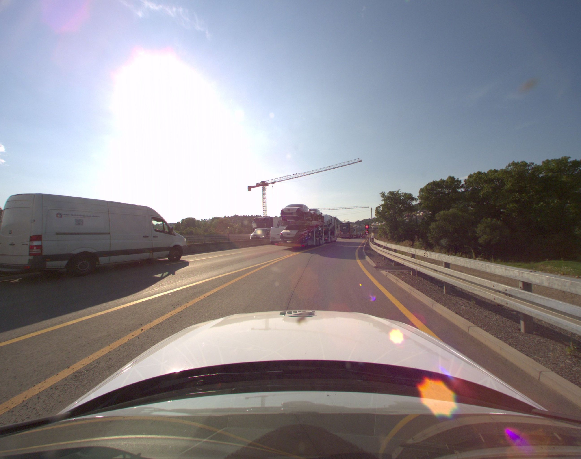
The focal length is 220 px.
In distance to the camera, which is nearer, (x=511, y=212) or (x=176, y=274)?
(x=176, y=274)

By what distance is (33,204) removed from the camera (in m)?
6.16

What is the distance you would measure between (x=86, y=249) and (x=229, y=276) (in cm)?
488

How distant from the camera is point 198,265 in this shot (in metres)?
9.46

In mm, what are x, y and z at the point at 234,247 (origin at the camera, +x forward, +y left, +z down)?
(19194, 5304, 1679)

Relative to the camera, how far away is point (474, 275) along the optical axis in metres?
3.90

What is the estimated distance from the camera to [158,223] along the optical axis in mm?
9746

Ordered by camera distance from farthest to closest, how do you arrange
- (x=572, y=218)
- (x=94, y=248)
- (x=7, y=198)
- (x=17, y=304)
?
(x=572, y=218)
(x=94, y=248)
(x=7, y=198)
(x=17, y=304)

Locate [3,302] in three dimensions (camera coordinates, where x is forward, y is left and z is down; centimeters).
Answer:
(463, 619, 156)

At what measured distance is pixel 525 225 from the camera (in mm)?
67782

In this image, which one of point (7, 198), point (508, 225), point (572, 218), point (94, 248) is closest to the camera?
point (7, 198)

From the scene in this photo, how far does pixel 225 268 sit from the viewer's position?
862 cm

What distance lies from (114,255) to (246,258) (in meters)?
5.57

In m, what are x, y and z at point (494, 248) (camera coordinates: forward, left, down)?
(69.64, -64.05, 6.30)

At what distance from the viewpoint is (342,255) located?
13166 mm

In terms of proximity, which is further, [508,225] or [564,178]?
[508,225]

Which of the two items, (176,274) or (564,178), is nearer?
(176,274)

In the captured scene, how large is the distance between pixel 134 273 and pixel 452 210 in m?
94.0

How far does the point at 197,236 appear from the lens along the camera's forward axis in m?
27.7

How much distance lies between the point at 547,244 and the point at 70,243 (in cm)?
9591

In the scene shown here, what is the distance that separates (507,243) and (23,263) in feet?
314

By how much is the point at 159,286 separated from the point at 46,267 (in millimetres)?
3548

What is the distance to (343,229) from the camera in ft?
183
